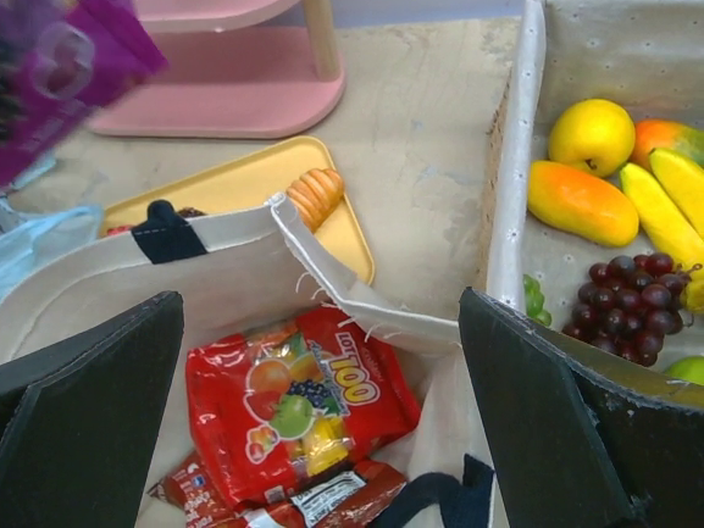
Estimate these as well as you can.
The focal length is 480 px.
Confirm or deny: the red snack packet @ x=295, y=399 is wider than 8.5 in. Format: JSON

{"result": false}

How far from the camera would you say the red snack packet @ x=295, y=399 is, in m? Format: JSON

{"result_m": 0.388}

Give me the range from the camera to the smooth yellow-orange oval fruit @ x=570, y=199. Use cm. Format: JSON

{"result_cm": 45.4}

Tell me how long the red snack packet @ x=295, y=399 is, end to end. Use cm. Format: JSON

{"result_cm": 17.9}

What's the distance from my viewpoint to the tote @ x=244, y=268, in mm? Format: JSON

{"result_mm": 307}

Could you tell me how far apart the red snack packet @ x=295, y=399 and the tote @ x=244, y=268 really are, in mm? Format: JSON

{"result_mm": 140}

